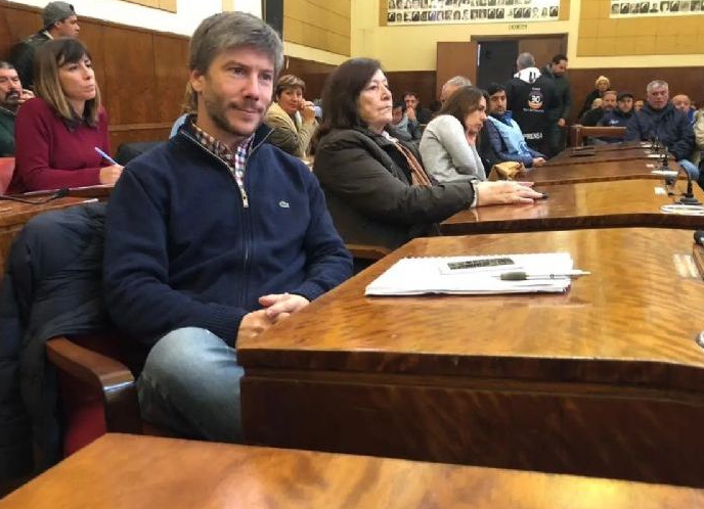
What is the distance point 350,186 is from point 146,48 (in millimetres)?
4268

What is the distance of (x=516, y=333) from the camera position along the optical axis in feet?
2.78

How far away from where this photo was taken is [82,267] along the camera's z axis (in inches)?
54.1

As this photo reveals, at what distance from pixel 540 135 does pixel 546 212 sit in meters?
6.69

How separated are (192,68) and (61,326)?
0.68 metres

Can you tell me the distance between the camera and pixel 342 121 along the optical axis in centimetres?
240

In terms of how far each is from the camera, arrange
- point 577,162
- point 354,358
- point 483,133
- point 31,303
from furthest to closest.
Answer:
1. point 483,133
2. point 577,162
3. point 31,303
4. point 354,358

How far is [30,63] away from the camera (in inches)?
164

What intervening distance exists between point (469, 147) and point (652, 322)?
2.61 metres

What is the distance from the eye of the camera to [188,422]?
1193 mm

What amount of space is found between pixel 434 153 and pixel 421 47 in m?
7.51

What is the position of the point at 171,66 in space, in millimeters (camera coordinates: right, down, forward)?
(-1638, -1703, 6173)

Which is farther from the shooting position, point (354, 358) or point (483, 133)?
point (483, 133)

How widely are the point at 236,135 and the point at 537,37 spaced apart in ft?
30.9

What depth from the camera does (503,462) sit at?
0.82m

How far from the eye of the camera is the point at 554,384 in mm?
772

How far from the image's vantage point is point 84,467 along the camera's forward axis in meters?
0.62

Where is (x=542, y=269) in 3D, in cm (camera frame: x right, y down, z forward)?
(31, 2, 113)

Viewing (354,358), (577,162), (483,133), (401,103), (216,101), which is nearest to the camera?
(354,358)

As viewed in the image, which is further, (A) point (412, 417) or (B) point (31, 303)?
(B) point (31, 303)

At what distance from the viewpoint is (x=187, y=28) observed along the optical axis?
253 inches

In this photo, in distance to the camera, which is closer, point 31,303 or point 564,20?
point 31,303

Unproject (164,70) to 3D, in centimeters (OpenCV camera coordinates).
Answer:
(-168, -165, 609)
